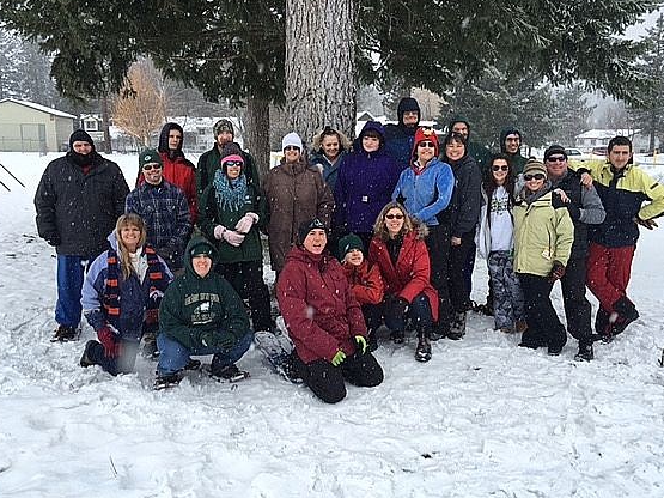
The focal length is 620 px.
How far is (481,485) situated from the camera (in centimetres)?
334

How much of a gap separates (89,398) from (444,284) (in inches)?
122

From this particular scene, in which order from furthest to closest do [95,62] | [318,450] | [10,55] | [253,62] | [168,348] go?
[10,55]
[253,62]
[95,62]
[168,348]
[318,450]

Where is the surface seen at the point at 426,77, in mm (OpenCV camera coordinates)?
(1500, -2723, 9782)

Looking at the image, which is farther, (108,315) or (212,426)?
(108,315)

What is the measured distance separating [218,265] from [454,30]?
4.81 m

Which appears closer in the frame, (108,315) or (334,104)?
(108,315)

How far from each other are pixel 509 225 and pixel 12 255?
7296 millimetres

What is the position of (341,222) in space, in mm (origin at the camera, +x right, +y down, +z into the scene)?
(90, -252, 5786)

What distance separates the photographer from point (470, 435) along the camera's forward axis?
3914mm

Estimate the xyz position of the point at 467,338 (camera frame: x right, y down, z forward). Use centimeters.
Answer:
(126, 83, 573)

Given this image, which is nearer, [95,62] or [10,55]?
[95,62]

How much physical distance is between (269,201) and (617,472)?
3456 mm

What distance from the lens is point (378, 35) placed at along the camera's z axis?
366 inches

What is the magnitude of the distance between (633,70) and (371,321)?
18.3 ft

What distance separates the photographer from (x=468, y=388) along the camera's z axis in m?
4.62

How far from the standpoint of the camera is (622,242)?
550cm

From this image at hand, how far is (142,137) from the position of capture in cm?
4610

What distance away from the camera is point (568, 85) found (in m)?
9.18

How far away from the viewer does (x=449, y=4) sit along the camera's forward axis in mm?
7853

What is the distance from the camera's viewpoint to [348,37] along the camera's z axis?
21.3 ft

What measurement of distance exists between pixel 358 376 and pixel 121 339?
1.89 m

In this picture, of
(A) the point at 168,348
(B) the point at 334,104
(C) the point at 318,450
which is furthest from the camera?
(B) the point at 334,104
